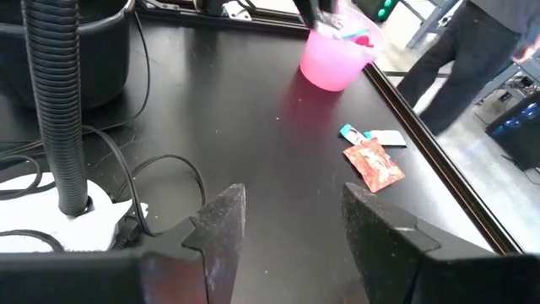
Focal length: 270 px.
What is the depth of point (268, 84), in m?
0.52
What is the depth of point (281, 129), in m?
0.45
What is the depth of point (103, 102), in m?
0.35
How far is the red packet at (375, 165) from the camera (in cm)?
44.1
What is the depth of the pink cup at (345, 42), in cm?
55.3
